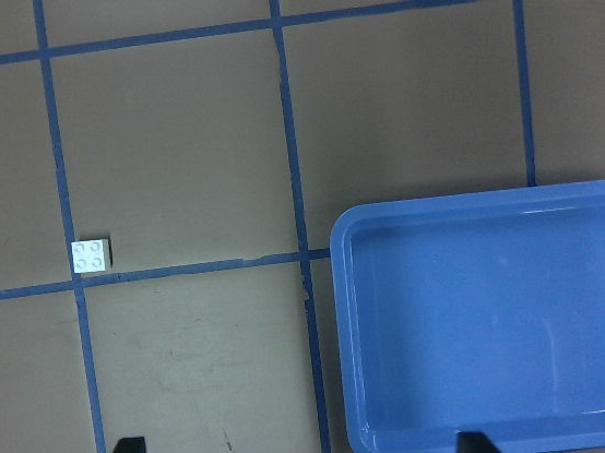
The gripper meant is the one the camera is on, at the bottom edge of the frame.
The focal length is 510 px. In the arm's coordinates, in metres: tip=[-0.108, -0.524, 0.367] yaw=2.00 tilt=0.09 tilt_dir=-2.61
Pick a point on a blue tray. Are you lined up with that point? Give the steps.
Blue tray: at (470, 295)
Spot straight below the gripper: (276, 310)
Error right in the picture ≈ 0.201 m
Error up in the picture ≈ 0.012 m
Picture right, in the arm's axes = (cos(yaw), sin(yaw)) = (cos(2.00), sin(2.00)) = (-0.416, 0.909)
Picture up, in the arm's axes = (-sin(yaw), cos(yaw)) = (-0.909, -0.416)
Move = error right · picture right + error up · picture up = 0.201 · (-0.416, 0.909) + 0.012 · (-0.909, -0.416) = (-0.095, 0.178) m
Target = tip + move = (-0.108, -0.524) + (-0.095, 0.178) = (-0.203, -0.346) m
Distance to move = √((-0.095)² + 0.178²) = 0.202 m
Lined up (within 0.02 m)? 0.202 ≥ 0.02, so no
